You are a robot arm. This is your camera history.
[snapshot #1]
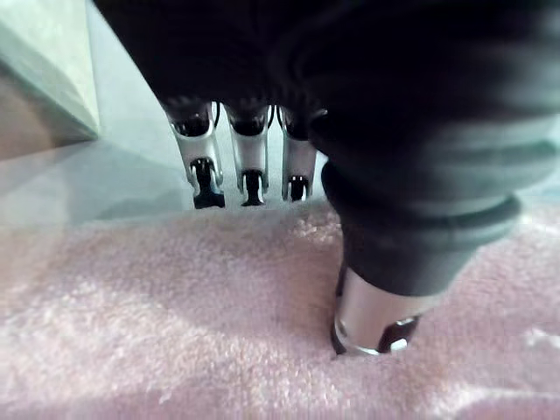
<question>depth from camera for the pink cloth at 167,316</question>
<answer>4.0 inches.</answer>
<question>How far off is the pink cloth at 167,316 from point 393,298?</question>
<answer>3.2 inches.</answer>
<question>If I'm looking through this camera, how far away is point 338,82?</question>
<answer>2.3 inches.</answer>
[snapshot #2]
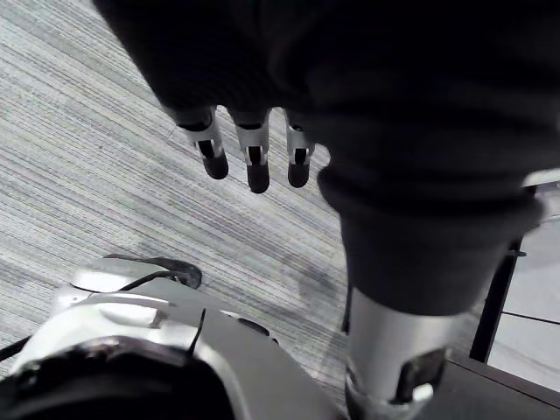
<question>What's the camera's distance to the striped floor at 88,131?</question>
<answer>20.4 inches.</answer>
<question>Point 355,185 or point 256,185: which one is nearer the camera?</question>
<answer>Point 355,185.</answer>
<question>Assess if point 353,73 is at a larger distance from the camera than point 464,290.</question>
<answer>No.</answer>
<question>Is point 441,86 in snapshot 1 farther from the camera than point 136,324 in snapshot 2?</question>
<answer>No.</answer>
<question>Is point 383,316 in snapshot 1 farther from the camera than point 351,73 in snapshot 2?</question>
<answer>Yes.</answer>
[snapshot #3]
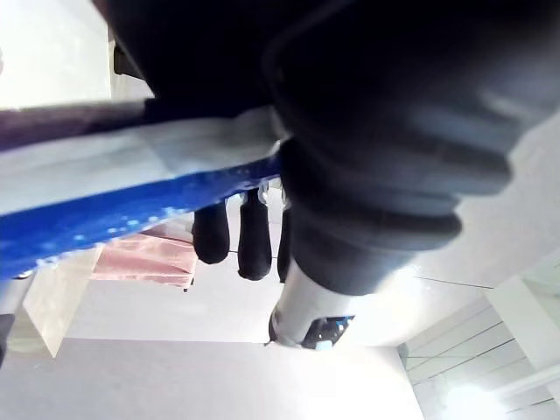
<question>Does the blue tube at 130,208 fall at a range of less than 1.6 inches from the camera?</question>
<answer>No.</answer>
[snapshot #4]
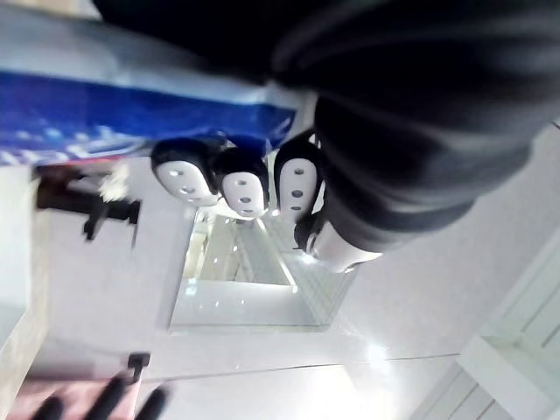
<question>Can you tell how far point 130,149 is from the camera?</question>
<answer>3.2 inches.</answer>
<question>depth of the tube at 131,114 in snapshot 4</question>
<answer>2.6 inches.</answer>
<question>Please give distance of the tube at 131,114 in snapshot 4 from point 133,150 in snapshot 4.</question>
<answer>0.7 inches.</answer>
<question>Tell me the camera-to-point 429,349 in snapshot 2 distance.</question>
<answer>3.5 inches.</answer>
